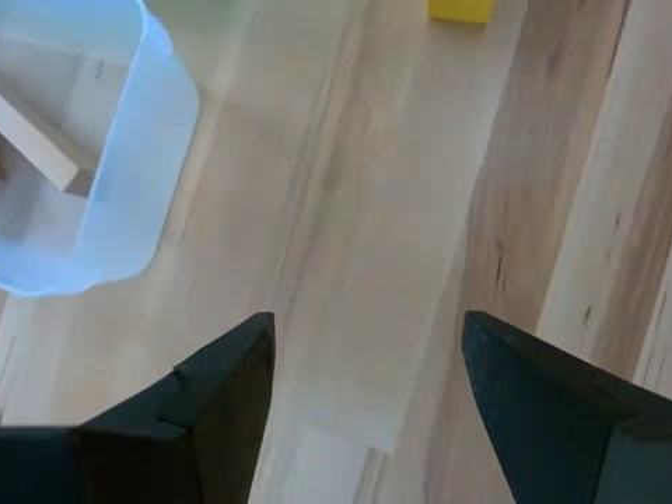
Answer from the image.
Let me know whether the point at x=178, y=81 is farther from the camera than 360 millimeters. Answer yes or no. no
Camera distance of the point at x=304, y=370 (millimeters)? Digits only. 215
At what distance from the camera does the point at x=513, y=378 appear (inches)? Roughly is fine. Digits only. 3
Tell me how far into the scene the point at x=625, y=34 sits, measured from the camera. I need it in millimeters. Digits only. 205
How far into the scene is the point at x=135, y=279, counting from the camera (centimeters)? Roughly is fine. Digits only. 23
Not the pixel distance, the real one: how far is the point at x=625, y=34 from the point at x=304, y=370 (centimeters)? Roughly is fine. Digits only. 21
